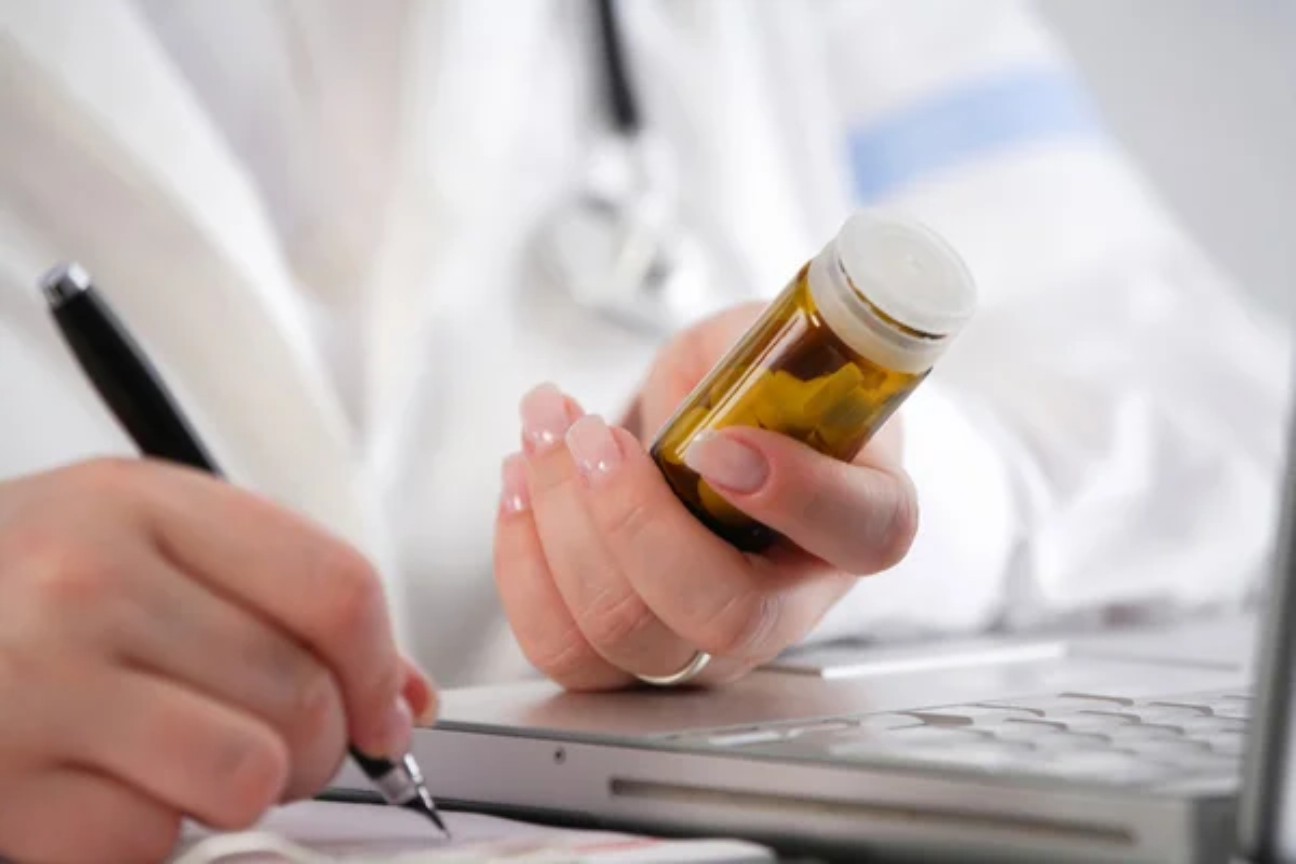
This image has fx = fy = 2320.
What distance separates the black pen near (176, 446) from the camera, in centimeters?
42.1 centimeters
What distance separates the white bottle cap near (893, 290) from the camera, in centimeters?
43.9 centimeters
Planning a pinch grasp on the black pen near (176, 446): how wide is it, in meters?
0.010 meters
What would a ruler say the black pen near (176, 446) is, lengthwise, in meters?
0.124 meters
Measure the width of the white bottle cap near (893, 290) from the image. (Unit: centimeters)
2.9 centimeters
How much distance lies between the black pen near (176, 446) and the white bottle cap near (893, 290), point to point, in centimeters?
13.6 centimeters
